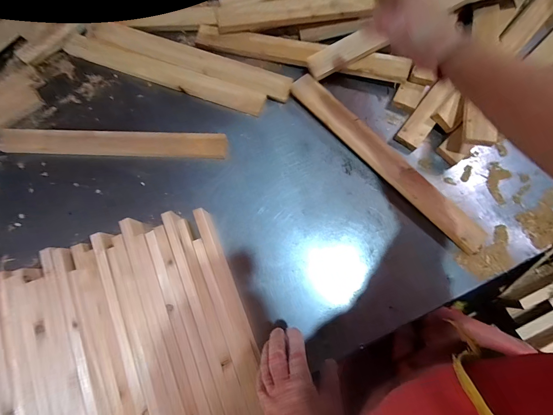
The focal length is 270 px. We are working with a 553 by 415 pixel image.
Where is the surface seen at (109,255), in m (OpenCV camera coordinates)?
(-0.309, 0.088, 0.498)

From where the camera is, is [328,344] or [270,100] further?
[270,100]

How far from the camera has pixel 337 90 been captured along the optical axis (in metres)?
0.62

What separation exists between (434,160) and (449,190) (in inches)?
2.79

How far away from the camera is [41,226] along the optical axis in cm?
57.1

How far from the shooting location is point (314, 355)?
18.63 inches

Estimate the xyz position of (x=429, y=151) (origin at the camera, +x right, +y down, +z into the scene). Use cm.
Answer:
(32.8, -12.1, 57.6)

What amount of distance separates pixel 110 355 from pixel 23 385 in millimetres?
155

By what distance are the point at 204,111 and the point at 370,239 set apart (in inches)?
18.01

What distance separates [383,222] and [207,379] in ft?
1.39

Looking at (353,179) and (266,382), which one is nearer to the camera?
(266,382)

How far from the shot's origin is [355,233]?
0.54 metres

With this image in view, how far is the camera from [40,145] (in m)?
0.61

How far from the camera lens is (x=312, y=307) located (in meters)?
0.50

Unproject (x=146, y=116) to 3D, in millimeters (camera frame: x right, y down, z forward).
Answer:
(-300, -210, 622)

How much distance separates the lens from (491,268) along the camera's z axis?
0.51 m

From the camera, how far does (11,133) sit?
61.8cm

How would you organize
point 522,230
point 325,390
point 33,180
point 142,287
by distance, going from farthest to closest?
point 33,180
point 522,230
point 142,287
point 325,390

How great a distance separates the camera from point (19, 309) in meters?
0.48

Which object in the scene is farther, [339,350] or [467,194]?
[467,194]

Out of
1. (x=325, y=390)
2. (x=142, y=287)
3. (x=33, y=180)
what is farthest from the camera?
(x=33, y=180)

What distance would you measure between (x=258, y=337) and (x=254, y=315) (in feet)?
0.13

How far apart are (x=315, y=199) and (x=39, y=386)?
0.58m
